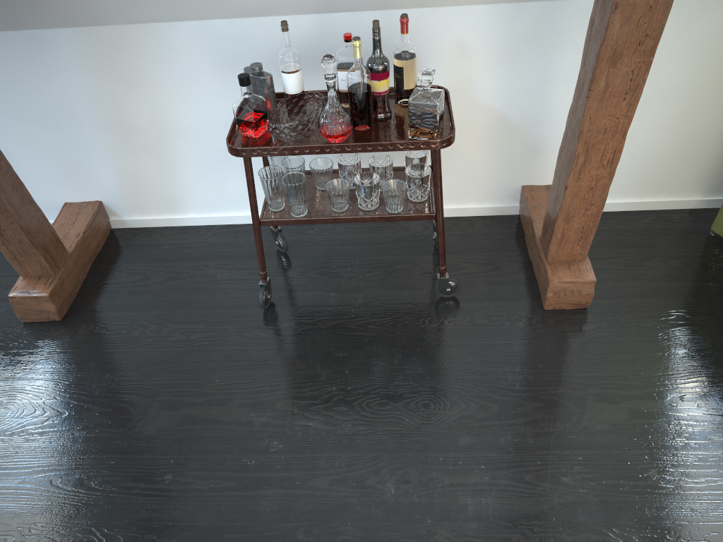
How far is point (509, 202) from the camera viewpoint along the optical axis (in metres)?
2.85

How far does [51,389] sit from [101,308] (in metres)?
0.42

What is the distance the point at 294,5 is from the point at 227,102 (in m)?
0.51

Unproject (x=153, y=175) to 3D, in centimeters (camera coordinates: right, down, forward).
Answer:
(-93, -43, 280)

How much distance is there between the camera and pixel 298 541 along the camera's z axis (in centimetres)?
181

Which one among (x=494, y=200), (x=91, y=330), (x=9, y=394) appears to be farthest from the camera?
(x=494, y=200)

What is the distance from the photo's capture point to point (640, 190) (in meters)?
2.78

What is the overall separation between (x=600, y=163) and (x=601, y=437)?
2.88 ft

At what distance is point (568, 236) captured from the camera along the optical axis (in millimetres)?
2284

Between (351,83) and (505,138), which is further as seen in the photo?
(505,138)

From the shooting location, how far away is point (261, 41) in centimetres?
238

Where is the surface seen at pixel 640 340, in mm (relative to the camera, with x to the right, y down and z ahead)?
(1014, 253, 2280)

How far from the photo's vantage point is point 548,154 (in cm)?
267

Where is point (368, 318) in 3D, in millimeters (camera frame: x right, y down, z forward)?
(29, 186, 2450)

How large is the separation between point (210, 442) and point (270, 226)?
101 cm

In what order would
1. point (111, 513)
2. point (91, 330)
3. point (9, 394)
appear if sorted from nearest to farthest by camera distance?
1. point (111, 513)
2. point (9, 394)
3. point (91, 330)

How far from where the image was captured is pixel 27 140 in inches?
106

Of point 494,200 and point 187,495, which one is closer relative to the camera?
point 187,495

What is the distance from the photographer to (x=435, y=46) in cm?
237

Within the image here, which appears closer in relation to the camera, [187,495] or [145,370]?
[187,495]

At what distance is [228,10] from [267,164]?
1.87ft

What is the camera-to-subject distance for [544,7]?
2.26 meters

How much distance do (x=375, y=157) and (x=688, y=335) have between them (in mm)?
1321
